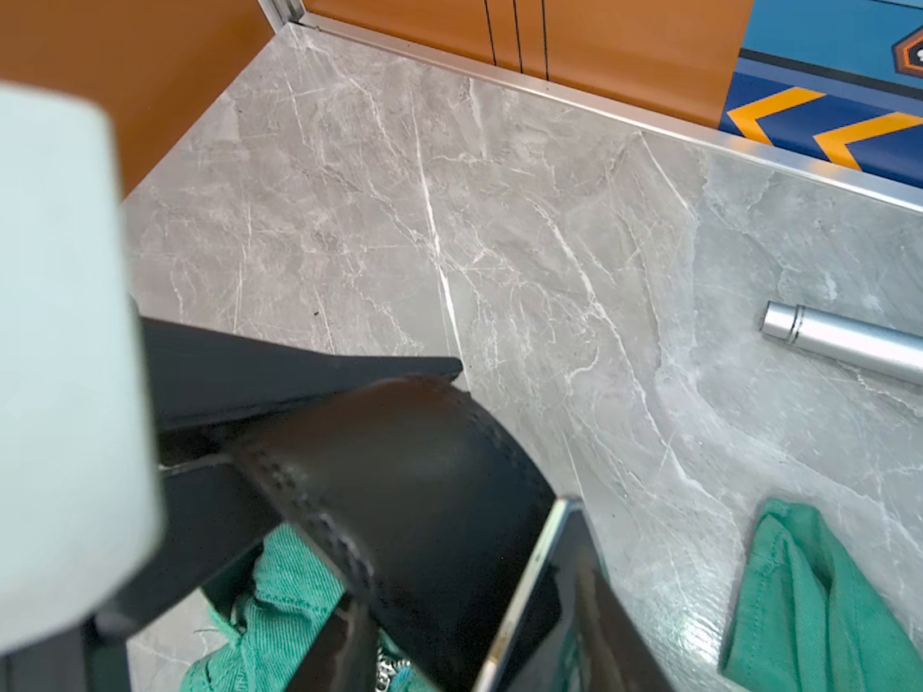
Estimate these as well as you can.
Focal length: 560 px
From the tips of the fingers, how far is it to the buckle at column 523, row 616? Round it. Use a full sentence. The distance from the fingertips to the buckle at column 523, row 616 is 0.01 m.
